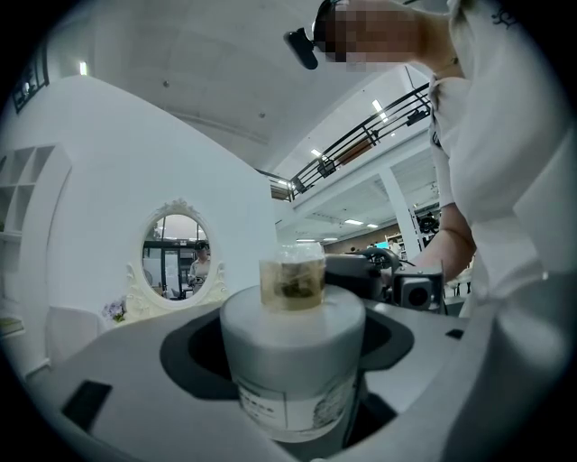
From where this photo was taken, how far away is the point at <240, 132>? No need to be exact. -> approximately 3.5 meters
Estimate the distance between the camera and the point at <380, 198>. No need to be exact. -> approximately 3.5 meters
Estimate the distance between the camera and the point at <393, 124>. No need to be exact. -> approximately 2.2 meters
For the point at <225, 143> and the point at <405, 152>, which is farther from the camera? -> the point at <225, 143>
